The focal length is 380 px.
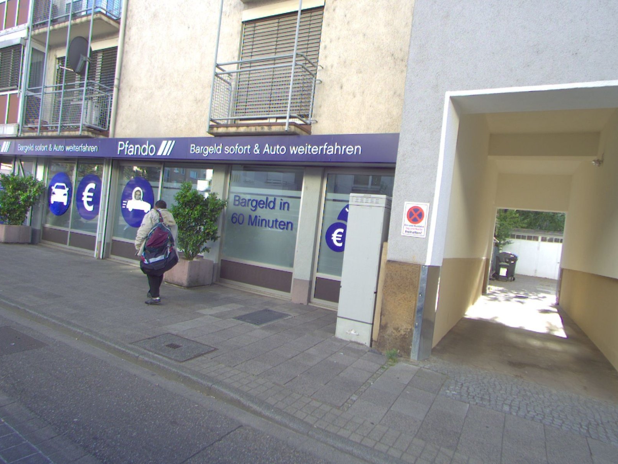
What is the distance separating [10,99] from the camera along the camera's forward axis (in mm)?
11307

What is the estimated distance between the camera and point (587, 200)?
9026 millimetres

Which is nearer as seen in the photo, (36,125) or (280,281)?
(280,281)

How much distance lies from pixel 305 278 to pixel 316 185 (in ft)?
5.36

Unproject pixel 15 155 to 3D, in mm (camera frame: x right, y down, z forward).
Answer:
(-8464, -2108, 11196)

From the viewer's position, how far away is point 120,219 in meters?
9.87

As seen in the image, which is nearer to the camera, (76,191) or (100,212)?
(100,212)

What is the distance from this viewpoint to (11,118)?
36.9 ft

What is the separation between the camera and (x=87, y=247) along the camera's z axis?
10.2 m

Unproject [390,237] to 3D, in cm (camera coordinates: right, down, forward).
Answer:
(107, 7, 500)

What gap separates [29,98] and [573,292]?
15731 millimetres

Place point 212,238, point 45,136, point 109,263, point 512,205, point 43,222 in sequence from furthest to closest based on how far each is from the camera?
1. point 512,205
2. point 43,222
3. point 45,136
4. point 109,263
5. point 212,238

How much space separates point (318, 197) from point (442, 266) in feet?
9.12

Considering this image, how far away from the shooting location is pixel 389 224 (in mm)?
4998

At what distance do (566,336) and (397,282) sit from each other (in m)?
4.74

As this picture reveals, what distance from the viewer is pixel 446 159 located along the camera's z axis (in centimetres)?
453

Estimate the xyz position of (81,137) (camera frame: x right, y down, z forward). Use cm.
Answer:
(-561, -224, 956)

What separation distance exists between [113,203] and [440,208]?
27.5 feet

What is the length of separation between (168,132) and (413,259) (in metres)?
6.65

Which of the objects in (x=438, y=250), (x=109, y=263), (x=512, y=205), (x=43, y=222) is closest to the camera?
(x=438, y=250)

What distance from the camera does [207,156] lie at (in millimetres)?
7586

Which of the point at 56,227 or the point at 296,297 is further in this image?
the point at 56,227

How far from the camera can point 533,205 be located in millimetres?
12908
